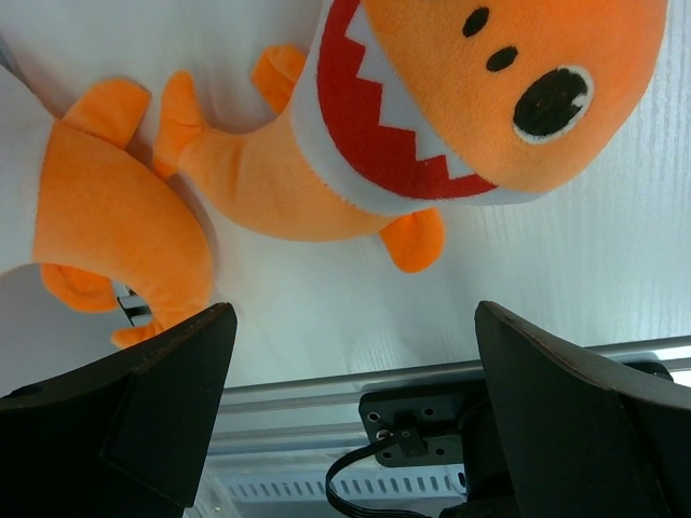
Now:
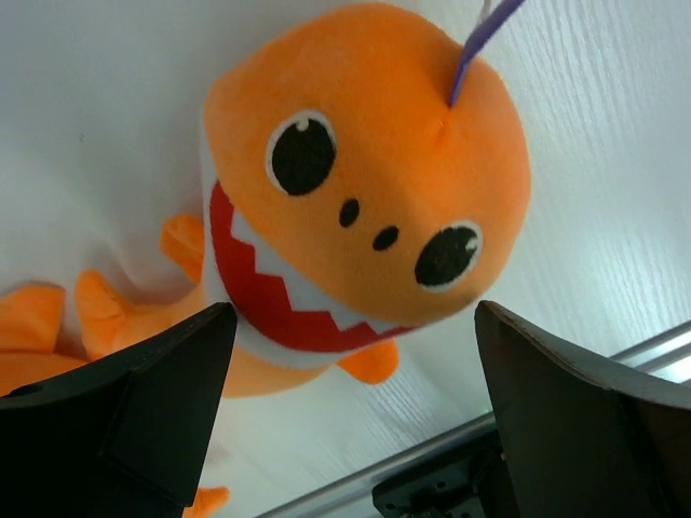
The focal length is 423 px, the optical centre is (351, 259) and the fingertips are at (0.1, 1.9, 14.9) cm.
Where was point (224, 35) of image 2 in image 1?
out of view
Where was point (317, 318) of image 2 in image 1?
[400, 138]
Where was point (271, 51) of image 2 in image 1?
out of view
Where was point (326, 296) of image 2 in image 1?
[419, 112]
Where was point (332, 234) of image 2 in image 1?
[450, 42]
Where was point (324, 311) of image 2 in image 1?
[410, 130]
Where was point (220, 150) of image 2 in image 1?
out of view
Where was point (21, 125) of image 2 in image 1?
out of view
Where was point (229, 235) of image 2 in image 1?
[343, 35]
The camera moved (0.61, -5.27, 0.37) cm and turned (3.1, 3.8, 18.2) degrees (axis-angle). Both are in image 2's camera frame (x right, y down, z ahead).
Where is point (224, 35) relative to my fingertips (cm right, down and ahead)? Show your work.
In image 1: out of view, so can't triangulate
Estimated depth ~ 17.5 cm
Right of the camera = (x - centre x) * depth / focal length = (224 - 351) * 17.5 / 423 = -5.3 cm
Down from the camera = (y - centre y) * depth / focal length = (35 - 259) * 17.5 / 423 = -9.3 cm
Offset = (right, down, depth) - fingertips = (-5.3, -9.3, 17.5) - (0.1, 1.9, 14.9) = (-5.4, -11.2, 2.6) cm
Between the fingers? no
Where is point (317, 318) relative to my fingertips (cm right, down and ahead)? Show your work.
In image 1: (400, 138)
Lens distortion: small
Corrected for the turn = (400, 138) rotated by (-3.1, -3.8, -18.2) degrees = (336, 158)
Disparity in y = 158 - 318 = -160 px
Pixels from centre = 158 - 259 = -101 px
Depth = (focal length * move down - pixels from centre * move ahead) / disparity = (423 * (-5.27) - (-101) * 0.37) / (-160) = (-2229.21 - (-37.37)) / (-160) = -2191.84 / (-160) = 13.7 cm
Right of the camera = (x - centre x) * depth / focal length = (317 - 351) * 13.7 / 423 = -1.1 cm
Down from the camera = (y - centre y) * depth / focal length = (318 - 259) * 13.7 / 423 = 1.9 cm
Offset = (right, down, depth) - fingertips = (-1.1, 1.9, 13.7) - (0.1, 1.9, 14.9) = (-1.2, 0.0, -1.2) cm
Between the fingers? yes
